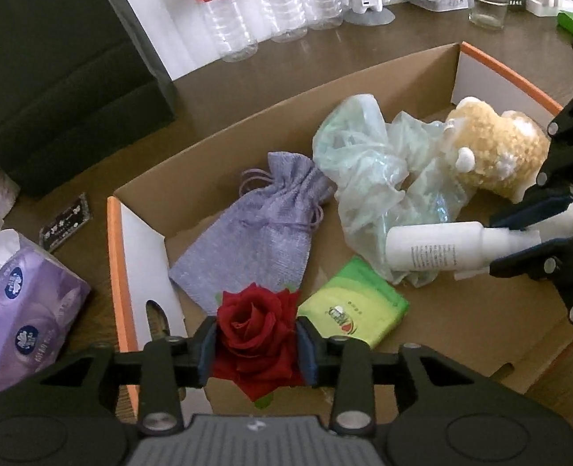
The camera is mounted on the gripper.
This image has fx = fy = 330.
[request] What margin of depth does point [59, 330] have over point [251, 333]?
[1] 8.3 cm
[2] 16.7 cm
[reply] [1] 8.3 cm
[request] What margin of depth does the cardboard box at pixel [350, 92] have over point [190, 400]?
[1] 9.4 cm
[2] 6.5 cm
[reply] [2] 6.5 cm
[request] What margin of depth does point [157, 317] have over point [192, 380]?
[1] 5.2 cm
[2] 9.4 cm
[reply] [2] 9.4 cm
